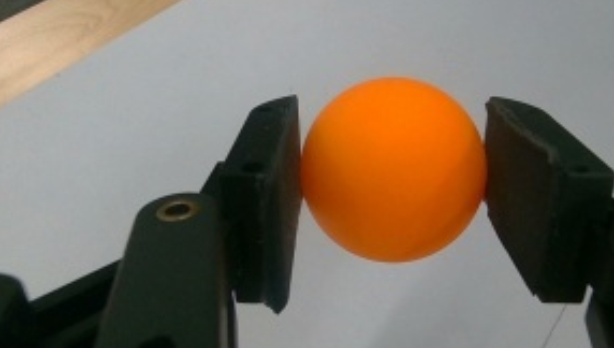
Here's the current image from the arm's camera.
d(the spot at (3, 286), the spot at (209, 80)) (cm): 23.1
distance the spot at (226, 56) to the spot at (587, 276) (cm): 25.8
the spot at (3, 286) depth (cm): 6.6
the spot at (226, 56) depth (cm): 29.8
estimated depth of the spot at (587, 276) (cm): 7.8
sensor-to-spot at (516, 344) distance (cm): 19.0
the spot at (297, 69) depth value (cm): 29.0
